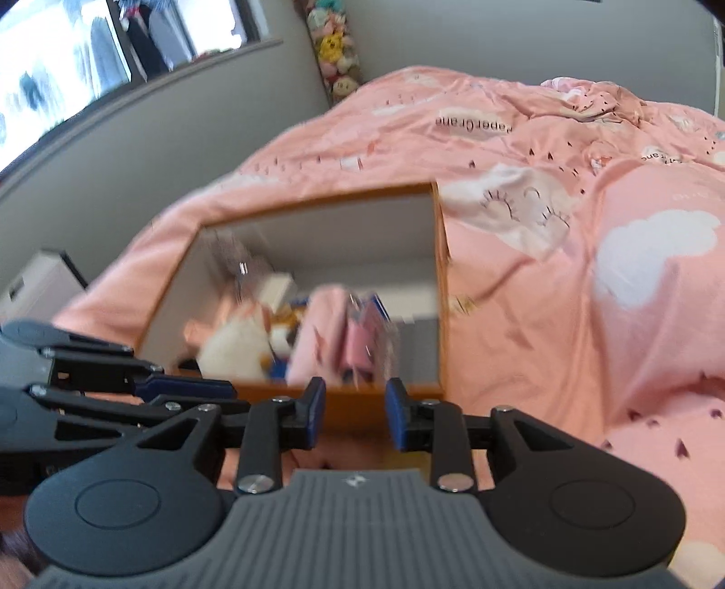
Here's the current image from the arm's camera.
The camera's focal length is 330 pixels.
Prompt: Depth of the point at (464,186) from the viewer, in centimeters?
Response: Close to 45.3 cm.

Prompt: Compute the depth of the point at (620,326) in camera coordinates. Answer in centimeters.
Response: Close to 21.8 cm.

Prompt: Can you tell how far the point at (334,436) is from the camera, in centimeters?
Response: The point at (334,436) sits about 30.2 cm away.

